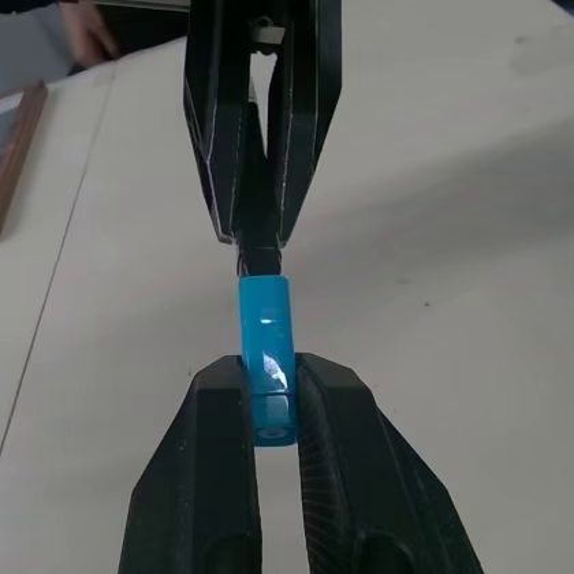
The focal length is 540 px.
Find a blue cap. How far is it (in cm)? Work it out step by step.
Location: (267, 339)
Endpoints: (264, 275), (272, 446)
Apparent span = sqrt((272 - 264)**2 + (446 - 275)**2) = 171 px
True span ~ 3.2 cm
Distance from the camera = focal length * true span / apparent span = 540 * 3.2 / 171 = 10.1 cm
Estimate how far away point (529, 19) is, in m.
0.391
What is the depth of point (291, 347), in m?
0.099
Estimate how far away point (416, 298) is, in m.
0.248
